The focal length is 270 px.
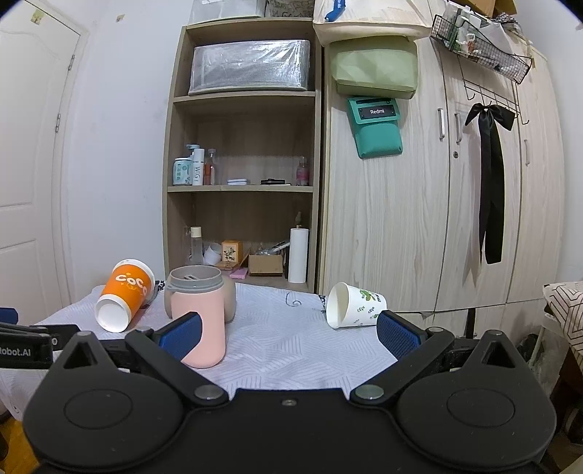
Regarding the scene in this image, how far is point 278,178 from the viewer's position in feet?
3.459

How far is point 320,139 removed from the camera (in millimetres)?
756

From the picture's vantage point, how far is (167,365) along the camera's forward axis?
64 mm

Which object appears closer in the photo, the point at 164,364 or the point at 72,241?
the point at 164,364

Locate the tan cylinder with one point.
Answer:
(230,301)

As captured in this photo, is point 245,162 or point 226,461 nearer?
point 226,461

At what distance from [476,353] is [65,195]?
5.627 ft

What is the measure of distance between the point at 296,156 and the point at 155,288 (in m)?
0.761

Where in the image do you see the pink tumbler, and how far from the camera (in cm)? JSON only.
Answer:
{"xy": [212, 328], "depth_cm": 28.4}

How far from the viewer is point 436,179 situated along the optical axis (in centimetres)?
70.8

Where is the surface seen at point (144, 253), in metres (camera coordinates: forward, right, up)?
(1.194, -0.713, -0.010)

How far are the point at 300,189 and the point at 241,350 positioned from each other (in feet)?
1.861

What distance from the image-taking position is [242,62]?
69.1 cm

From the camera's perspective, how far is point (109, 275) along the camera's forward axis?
1.214 metres

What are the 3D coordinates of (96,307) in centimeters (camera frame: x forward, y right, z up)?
(32.3, -28.9, -8.4)

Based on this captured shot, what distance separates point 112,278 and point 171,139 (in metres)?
0.573

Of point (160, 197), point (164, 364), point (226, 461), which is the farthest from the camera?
point (160, 197)

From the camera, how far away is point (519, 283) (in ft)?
2.597

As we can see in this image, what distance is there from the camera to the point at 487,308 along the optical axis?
801mm
